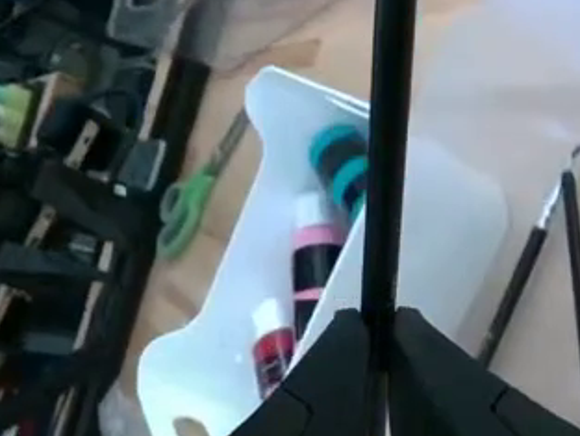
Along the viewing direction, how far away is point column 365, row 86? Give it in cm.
38.1 centimeters
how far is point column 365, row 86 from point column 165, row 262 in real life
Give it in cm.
29.1 centimeters
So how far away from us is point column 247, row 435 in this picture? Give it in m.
0.063 meters
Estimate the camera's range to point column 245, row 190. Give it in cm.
48.2 centimeters
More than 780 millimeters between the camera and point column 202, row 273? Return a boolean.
false
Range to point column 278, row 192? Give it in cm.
34.6 centimeters
